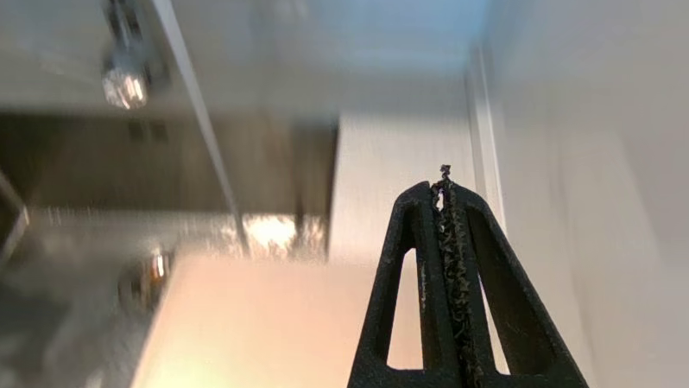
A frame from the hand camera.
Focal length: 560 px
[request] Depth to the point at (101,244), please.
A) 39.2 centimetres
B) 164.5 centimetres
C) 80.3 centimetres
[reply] C
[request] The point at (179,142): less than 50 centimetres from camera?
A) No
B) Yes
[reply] A
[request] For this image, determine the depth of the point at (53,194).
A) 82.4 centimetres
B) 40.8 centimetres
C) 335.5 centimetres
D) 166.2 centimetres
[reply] A
